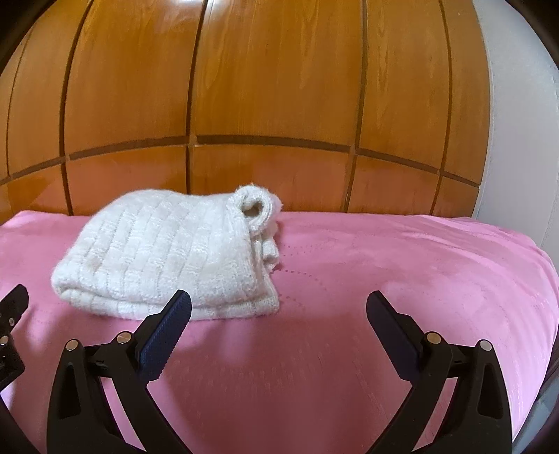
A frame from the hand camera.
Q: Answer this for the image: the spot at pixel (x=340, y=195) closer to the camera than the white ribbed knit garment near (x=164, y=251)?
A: No
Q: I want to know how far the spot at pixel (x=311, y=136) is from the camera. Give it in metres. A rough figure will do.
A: Approx. 0.45 m
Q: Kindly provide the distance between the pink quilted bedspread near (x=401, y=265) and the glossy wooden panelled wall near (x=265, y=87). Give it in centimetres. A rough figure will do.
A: Approx. 43 cm
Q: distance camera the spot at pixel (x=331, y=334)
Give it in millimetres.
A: Approx. 166 mm
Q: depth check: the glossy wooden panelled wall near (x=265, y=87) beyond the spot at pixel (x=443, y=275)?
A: Yes
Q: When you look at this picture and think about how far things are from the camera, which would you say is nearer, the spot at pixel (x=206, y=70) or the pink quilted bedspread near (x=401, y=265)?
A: The pink quilted bedspread near (x=401, y=265)
